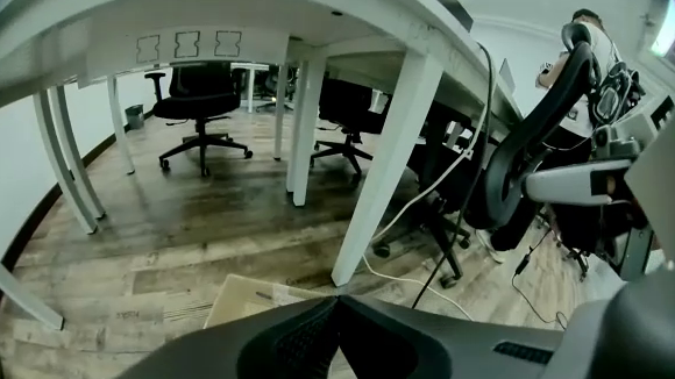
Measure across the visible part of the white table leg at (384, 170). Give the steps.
Actual size ≈ 6.8 cm
Edges: (370, 166), (401, 176)
Size in pixels = sqrt((401 - 370)^2 + (176 - 166)^2) = 33 px
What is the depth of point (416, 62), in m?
0.216
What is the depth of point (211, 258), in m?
0.579
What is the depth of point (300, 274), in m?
0.625
